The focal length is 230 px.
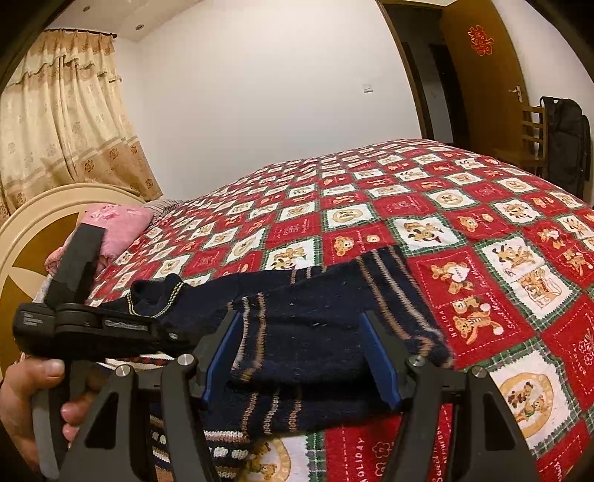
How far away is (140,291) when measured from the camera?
349mm

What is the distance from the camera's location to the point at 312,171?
826 millimetres

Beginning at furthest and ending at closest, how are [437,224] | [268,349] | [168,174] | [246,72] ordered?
[168,174]
[246,72]
[437,224]
[268,349]

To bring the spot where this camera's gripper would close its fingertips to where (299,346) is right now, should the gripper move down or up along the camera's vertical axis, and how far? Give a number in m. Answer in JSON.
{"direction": "down", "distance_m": 0.035}

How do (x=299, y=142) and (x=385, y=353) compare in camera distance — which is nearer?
(x=385, y=353)

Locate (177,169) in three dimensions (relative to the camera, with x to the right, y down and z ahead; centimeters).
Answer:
(-114.2, -80.0, 180.0)

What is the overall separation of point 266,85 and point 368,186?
1729mm

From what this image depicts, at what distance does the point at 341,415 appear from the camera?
0.377 feet

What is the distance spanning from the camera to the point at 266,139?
177.1 cm

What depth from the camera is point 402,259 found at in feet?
0.715

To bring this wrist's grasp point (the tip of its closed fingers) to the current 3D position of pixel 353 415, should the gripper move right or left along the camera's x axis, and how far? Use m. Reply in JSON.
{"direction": "right", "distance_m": 0.033}

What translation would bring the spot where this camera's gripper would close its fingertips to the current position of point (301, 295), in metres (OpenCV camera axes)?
(0.001, 0.003, 0.088)

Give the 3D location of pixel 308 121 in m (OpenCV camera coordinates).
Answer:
(0.079, -1.144, 1.718)

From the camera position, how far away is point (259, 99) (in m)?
1.593

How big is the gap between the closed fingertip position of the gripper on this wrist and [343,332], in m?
0.056

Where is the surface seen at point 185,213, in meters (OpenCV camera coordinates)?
(-0.541, -0.198, 0.972)

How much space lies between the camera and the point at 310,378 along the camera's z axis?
0.440 ft

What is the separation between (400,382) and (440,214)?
1.004ft

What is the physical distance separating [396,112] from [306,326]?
7.217 ft

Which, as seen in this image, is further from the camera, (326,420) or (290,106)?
(290,106)

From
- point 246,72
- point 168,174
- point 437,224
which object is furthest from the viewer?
point 168,174

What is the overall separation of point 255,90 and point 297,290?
1.997 meters

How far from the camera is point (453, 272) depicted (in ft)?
0.650

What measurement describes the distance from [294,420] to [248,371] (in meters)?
0.049

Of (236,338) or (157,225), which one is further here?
(157,225)

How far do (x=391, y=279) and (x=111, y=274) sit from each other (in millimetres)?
806

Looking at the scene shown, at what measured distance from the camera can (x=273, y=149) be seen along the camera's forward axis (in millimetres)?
1817
